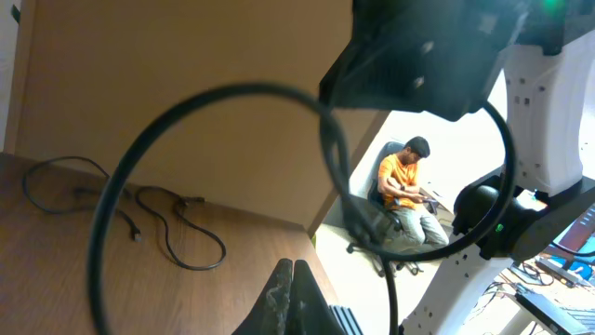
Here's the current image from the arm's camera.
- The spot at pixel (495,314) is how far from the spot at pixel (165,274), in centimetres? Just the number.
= 237.0
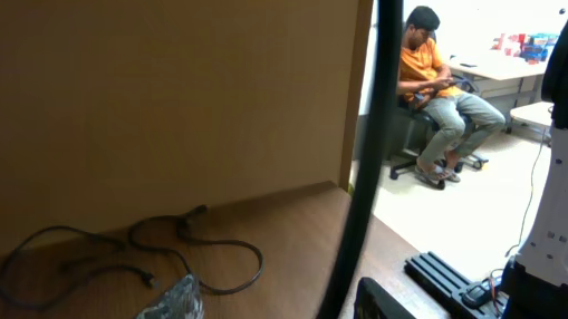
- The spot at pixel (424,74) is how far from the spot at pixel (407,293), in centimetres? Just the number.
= 227.4
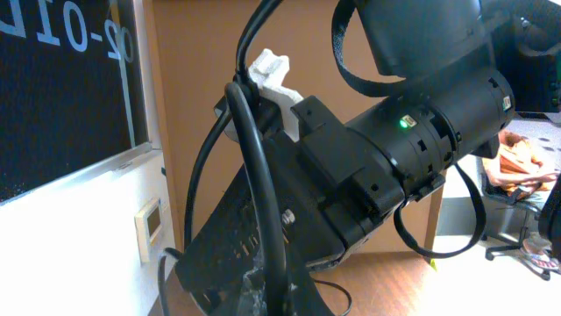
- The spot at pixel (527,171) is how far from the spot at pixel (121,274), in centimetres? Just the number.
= 276.5
